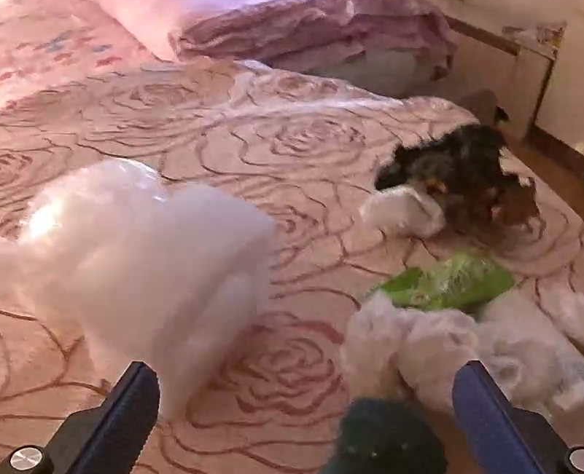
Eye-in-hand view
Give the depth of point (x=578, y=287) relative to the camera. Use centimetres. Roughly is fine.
Approximately 25 centimetres.
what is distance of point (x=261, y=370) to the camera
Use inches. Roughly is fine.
Approximately 8 inches.
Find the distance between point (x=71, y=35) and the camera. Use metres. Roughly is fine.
Approximately 1.02 metres.
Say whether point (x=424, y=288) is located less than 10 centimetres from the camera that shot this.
Nope.
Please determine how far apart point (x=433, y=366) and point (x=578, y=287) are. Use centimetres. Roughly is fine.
Approximately 17 centimetres.
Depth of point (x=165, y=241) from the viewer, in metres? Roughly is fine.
Approximately 0.16 metres.
